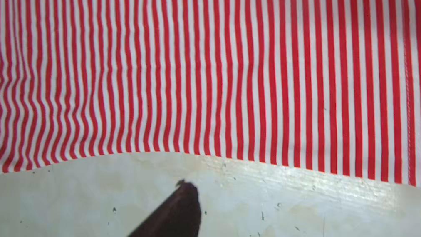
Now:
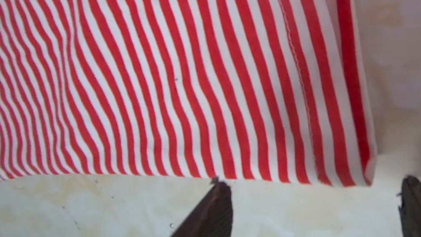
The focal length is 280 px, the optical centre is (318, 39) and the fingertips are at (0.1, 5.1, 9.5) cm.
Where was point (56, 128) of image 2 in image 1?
[212, 121]
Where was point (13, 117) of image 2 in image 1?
[168, 105]
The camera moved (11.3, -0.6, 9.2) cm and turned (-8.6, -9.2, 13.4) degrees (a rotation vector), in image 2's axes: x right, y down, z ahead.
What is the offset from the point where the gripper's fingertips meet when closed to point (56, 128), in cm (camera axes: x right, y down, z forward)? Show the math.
Same point in image 1: (212, 121)
Lens distortion: small
Without the rotation = (212, 121) rotated by (8.6, 9.2, -13.4) degrees = (279, 90)
Parallax in x = 279 - 56 = 223 px
Pixels from centre = 279 - 318 = -39 px
Depth = (focal length · move right - pixels from centre · move ahead) / parallax = (280 · 11.3 - (-39) · 9.2) / 223 = (3164 - (-358.8)) / 223 = 3522.8 / 223 = 15.8 cm
Right of the camera ≈ -14.8 cm
Down from the camera ≈ 4.7 cm
Offset = (right, down, depth) - fingertips = (-14.8, 4.7, 15.8) - (0.1, 5.1, 9.5) = (-14.9, -0.4, 6.3) cm
Is that point where the fingertips would close? no
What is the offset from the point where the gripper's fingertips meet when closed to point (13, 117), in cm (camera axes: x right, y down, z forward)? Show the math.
Same point in image 1: (168, 105)
Lens distortion: small
Without the rotation = (168, 105) rotated by (8.6, 9.2, -13.4) degrees = (237, 84)
Parallax in x = 237 - 13 = 224 px
Pixels from centre = 237 - 318 = -81 px
Depth = (focal length · move right - pixels from centre · move ahead) / parallax = (280 · 11.3 - (-81) · 9.2) / 224 = (3164 - (-745.2)) / 224 = 3909.2 / 224 = 17.5 cm
Right of the camera ≈ -19.1 cm
Down from the camera ≈ 4.6 cm
Offset = (right, down, depth) - fingertips = (-19.1, 4.6, 17.5) - (0.1, 5.1, 9.5) = (-19.2, -0.5, 8.0) cm
Is that point where the fingertips would close? no
